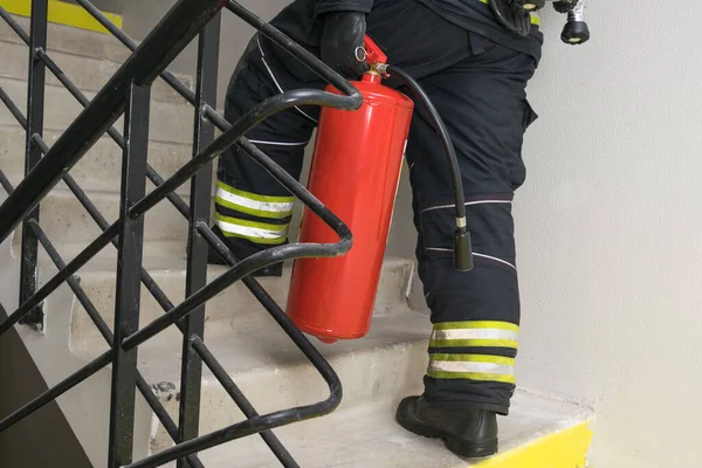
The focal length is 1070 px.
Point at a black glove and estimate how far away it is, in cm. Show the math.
Location: (344, 42)
Endpoints: (342, 12), (345, 77)
Size in the image = √((345 - 342)² + (77 - 12)²) = 65 px
True size ≈ 12.5 cm
Distance = focal length × true size / size in the image = 1070 × 12.5 / 65 = 205.8 cm
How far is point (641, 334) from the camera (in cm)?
224.5
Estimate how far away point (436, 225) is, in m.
2.102
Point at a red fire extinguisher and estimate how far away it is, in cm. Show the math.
Location: (362, 202)
Endpoints: (327, 341), (394, 67)
Size in the image = √((394 - 327)² + (341 - 67)²) = 282 px
True size ≈ 53.7 cm
Distance = focal length × true size / size in the image = 1070 × 53.7 / 282 = 203.8 cm
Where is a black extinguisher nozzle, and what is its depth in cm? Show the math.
Location: (462, 250)
Endpoints: (462, 228), (463, 270)
Size in the image = √((463 - 462)² + (270 - 228)²) = 42 px
True size ≈ 7.8 cm
Distance = focal length × true size / size in the image = 1070 × 7.8 / 42 = 198.7 cm
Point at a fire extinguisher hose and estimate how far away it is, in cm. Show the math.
Location: (454, 171)
Endpoints: (403, 70), (470, 267)
Size in the image = √((470 - 403)² + (267 - 70)²) = 208 px
True size ≈ 38.6 cm
Distance = focal length × true size / size in the image = 1070 × 38.6 / 208 = 198.6 cm
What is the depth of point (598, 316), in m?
2.321
